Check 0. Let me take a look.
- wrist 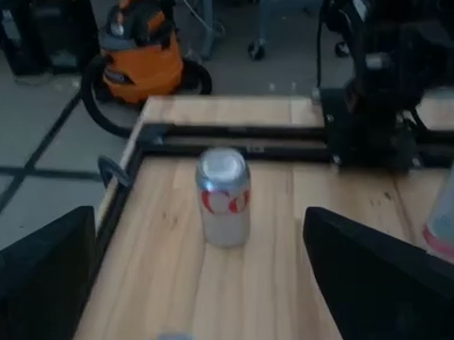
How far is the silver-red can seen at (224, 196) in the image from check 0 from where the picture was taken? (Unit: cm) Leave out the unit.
43.5
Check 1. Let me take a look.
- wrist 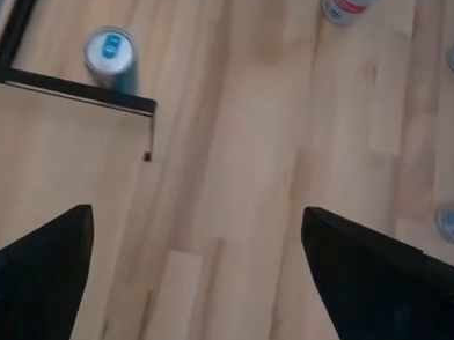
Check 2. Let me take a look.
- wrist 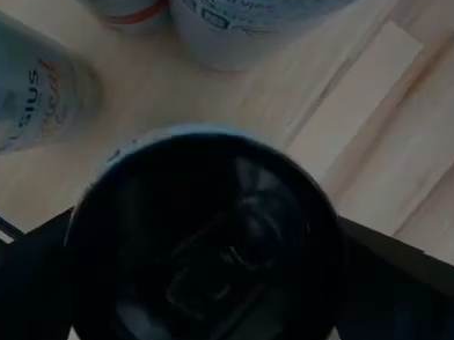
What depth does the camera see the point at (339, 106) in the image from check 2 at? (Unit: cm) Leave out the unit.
37.8
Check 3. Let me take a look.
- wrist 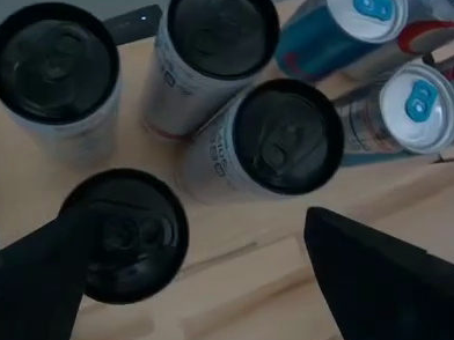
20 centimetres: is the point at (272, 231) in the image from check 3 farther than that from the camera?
Yes
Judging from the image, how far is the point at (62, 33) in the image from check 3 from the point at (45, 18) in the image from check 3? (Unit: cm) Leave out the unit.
1.0
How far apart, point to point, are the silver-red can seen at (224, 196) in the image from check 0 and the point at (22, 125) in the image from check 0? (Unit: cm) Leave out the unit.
229.6
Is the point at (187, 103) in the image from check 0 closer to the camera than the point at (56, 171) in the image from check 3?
No
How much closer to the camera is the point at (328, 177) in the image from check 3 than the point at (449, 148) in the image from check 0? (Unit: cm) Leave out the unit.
42.5
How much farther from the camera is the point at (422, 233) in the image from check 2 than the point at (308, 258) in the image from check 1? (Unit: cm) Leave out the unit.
29.6
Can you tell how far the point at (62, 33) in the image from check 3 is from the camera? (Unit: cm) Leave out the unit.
15.0
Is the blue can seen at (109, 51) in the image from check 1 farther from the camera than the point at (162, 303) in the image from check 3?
No
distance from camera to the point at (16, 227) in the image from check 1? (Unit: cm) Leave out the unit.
27.7
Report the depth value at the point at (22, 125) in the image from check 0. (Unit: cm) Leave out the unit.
228.0
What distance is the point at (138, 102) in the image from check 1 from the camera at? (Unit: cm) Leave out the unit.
28.5
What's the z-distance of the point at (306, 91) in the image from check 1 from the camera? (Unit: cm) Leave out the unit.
52.4
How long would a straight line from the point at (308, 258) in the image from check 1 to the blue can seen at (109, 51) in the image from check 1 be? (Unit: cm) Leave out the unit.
29.8
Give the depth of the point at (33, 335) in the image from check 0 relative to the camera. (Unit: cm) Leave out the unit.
6.6
